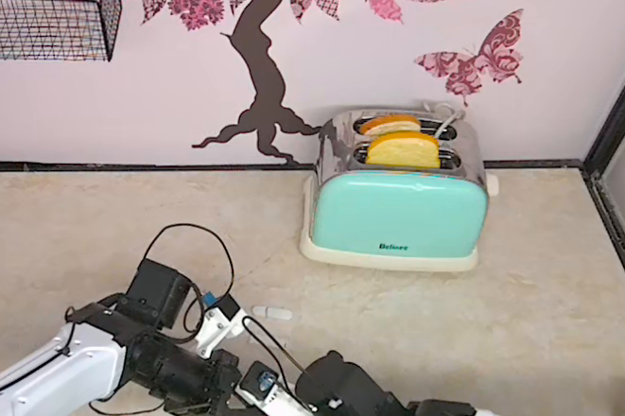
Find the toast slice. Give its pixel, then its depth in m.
(405, 149), 0.982 m
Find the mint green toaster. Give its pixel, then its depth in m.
(392, 188), 0.972 m
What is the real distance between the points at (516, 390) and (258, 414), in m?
0.430
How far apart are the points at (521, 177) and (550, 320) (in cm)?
30.2
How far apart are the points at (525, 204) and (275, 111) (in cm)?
46.4
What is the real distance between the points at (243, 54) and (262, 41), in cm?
4.1
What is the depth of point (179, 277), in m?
0.756
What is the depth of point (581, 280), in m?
1.077
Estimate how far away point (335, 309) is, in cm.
105.2
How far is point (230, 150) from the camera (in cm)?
124.3
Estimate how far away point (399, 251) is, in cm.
104.0
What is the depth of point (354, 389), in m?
0.624
